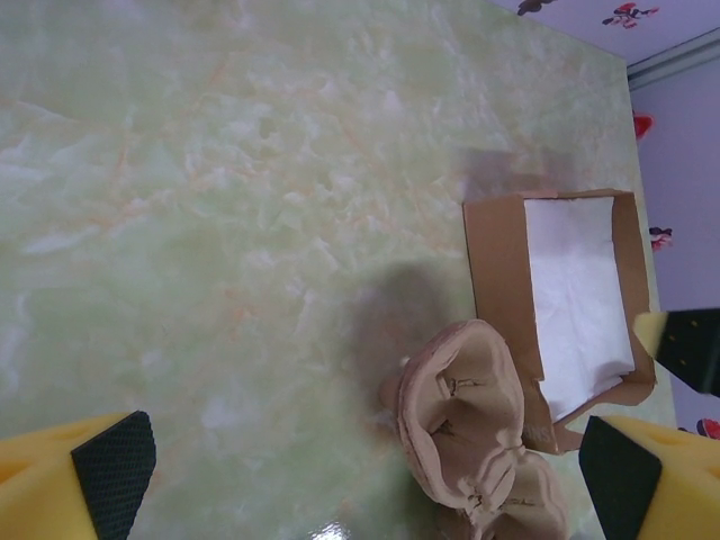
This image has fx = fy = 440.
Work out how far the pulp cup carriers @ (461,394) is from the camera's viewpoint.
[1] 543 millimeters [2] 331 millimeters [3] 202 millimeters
[2] 331 millimeters
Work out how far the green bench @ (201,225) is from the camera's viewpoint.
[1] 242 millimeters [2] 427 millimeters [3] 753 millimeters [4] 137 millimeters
[1] 242 millimeters
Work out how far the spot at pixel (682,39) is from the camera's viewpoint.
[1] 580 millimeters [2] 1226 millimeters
[1] 580 millimeters
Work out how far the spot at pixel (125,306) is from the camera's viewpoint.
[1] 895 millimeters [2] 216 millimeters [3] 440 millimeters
[2] 216 millimeters
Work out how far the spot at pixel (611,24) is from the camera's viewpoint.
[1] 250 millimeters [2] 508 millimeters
[2] 508 millimeters
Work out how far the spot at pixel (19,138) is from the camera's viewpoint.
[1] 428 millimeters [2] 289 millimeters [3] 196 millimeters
[3] 196 millimeters
